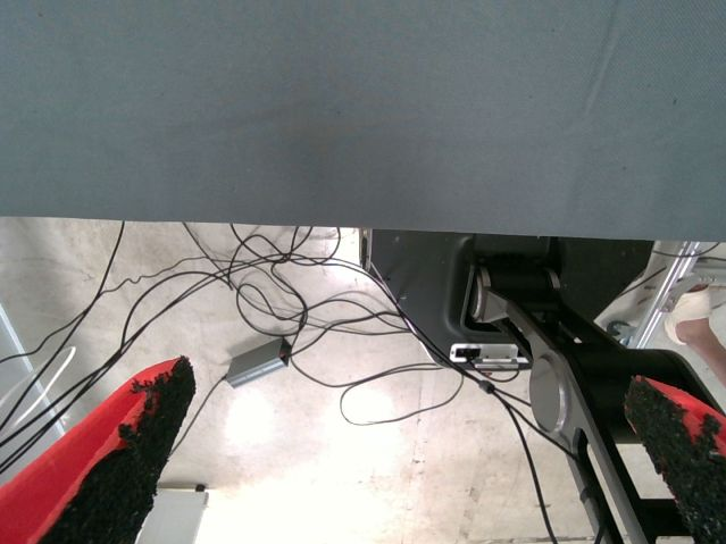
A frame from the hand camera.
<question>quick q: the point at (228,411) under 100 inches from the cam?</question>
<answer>Yes</answer>
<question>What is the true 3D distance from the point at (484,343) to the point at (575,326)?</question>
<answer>Approx. 11.4 inches</answer>
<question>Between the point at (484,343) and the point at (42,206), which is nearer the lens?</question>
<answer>The point at (42,206)</answer>
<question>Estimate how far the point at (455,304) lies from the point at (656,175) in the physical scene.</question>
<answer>Approx. 29.7 inches</answer>
